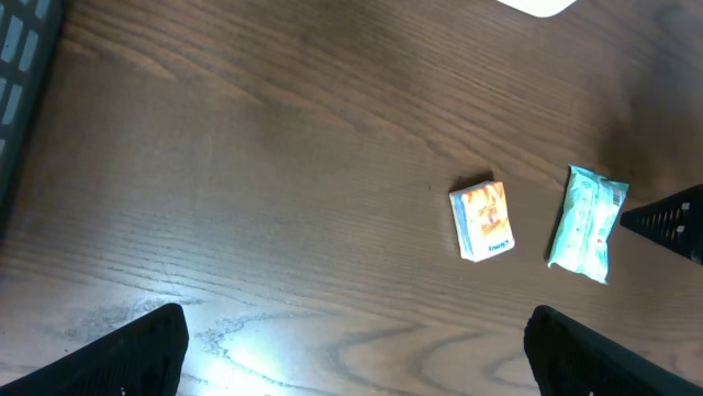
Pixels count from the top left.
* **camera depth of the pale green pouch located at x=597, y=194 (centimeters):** 43.5
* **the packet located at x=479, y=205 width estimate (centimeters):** 5.3
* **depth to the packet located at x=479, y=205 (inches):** 14.3
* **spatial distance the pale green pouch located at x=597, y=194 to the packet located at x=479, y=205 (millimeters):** 187
